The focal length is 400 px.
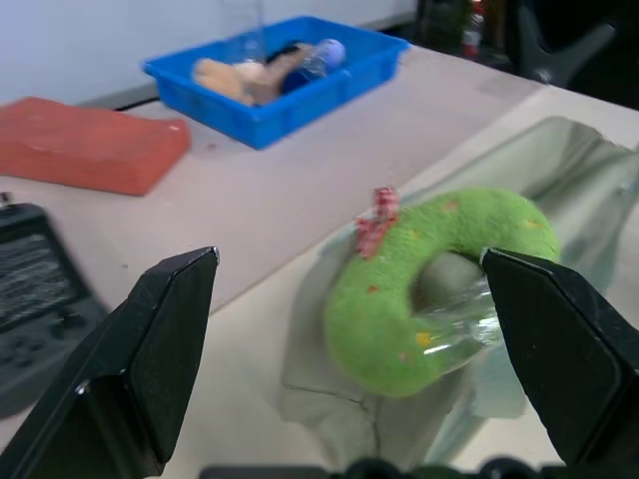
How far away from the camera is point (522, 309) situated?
8.7cm

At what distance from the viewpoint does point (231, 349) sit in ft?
0.94

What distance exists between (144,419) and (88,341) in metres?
0.02

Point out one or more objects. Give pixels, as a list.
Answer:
- fuzzy lime-green ring keychain (423, 284)

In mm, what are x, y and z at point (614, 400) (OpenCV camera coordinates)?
(47, 25, 61)

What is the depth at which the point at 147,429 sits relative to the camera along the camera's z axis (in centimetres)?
6.4

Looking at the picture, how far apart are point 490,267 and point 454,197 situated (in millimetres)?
49

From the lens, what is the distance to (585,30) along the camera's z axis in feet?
2.92

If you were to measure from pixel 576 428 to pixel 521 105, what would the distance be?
2.164ft

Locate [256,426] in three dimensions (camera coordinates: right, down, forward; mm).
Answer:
(-39, 117, 244)

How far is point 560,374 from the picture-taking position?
73 mm

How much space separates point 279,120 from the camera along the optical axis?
492 millimetres

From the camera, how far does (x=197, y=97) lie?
19.67 inches

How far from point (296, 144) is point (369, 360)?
41.5cm

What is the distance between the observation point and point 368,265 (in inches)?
5.80

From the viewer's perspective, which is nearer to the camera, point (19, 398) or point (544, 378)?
point (544, 378)

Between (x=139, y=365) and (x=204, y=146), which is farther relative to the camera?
(x=204, y=146)

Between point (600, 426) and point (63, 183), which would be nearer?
point (600, 426)
